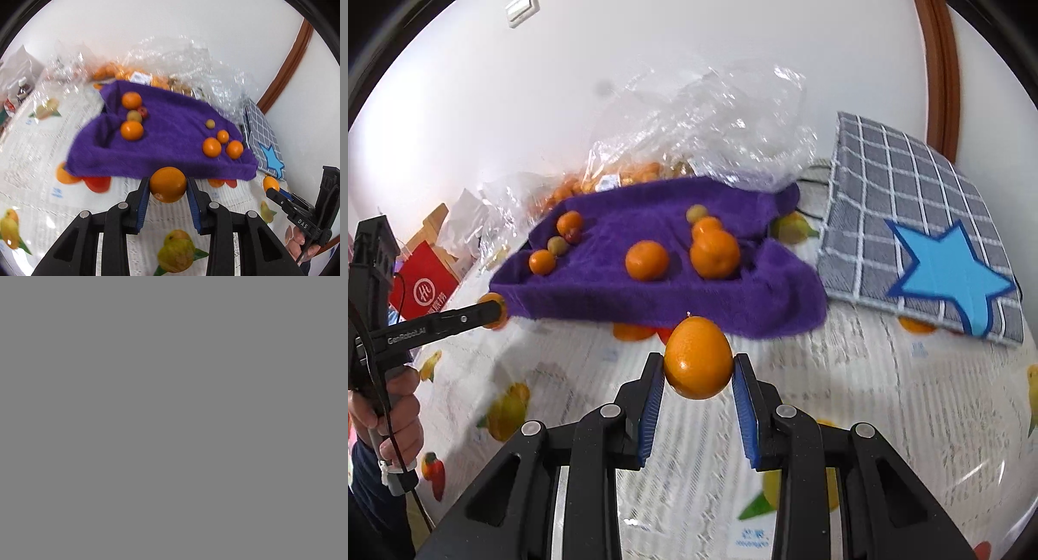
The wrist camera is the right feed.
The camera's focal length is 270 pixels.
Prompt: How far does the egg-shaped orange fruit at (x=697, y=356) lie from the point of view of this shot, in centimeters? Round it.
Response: I'd estimate 11 cm.

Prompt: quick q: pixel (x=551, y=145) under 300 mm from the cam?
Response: No.

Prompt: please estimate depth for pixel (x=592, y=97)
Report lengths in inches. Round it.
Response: The depth is 16 in.

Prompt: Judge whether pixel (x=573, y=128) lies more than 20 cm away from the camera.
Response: Yes.

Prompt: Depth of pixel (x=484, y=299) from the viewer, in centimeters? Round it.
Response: It's roughly 18 cm from the lens.

